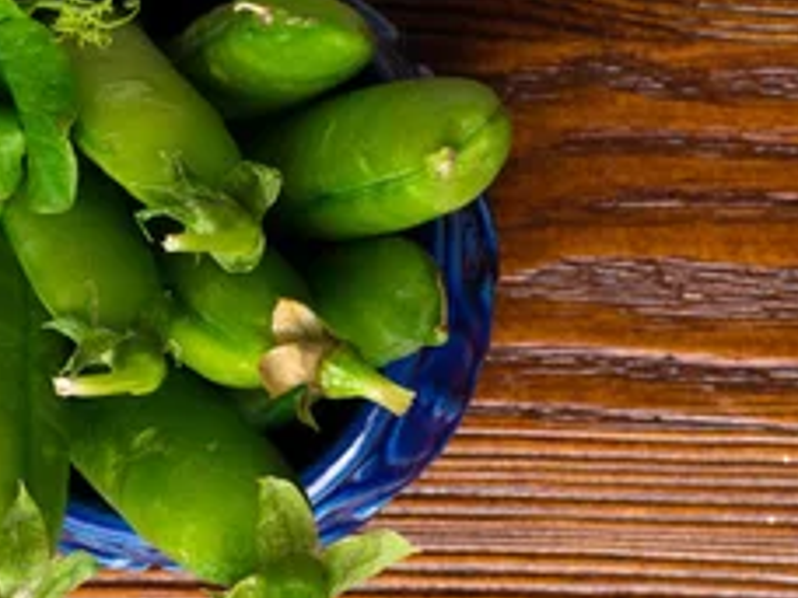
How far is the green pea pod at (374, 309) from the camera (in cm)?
49.0
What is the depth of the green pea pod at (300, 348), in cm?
46.1
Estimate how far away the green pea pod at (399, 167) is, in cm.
48.2
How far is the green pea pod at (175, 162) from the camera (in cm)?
46.3
